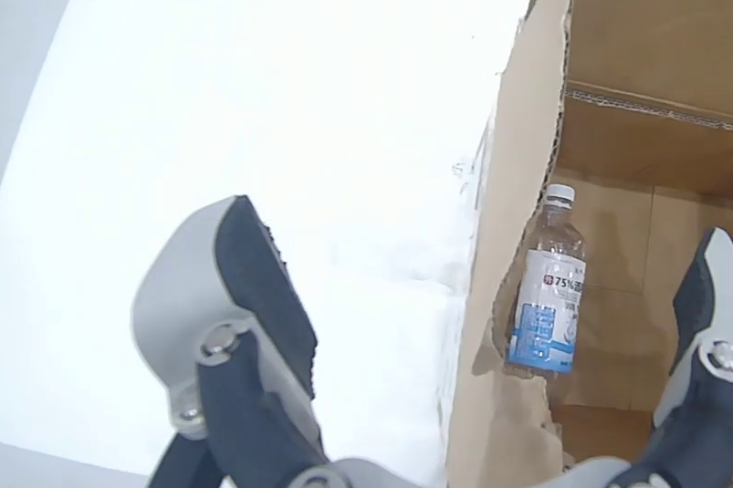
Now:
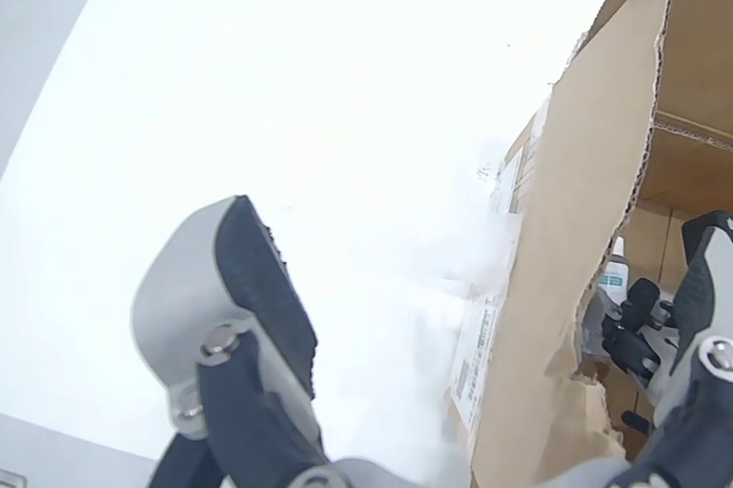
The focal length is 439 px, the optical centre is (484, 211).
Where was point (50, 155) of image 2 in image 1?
[32, 194]
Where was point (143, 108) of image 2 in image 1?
[116, 138]
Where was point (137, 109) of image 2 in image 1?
[110, 140]
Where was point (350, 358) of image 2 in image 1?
[340, 364]
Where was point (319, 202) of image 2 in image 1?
[295, 214]
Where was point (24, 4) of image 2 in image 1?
[10, 45]
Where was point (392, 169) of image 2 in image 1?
[365, 174]
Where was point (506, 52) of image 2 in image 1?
[470, 44]
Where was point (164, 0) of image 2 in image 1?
[127, 30]
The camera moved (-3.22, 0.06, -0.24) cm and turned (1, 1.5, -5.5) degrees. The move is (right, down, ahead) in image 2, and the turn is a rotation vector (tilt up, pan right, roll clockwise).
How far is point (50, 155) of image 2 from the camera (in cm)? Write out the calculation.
Match in image 1: (32, 194)
Lens distortion: too large to triangulate
Estimated depth ≈ 35.9 cm
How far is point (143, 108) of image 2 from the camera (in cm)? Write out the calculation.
Match in image 1: (116, 138)
Lens distortion: too large to triangulate
Estimated depth ≈ 37.9 cm
